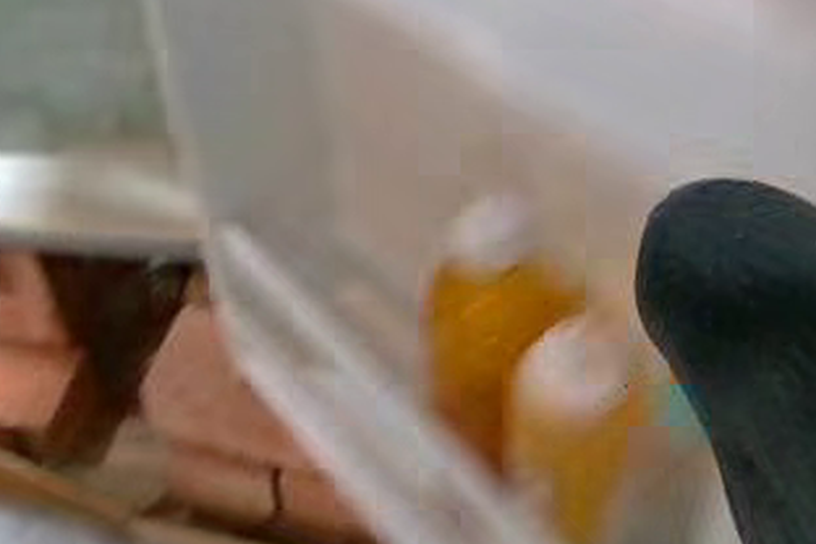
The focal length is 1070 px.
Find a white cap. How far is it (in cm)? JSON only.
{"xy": [574, 372], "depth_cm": 43.4}
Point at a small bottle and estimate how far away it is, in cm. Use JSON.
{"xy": [498, 294], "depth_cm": 46.9}
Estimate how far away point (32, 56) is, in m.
0.854
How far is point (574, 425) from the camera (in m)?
0.430
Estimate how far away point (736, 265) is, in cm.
8.5
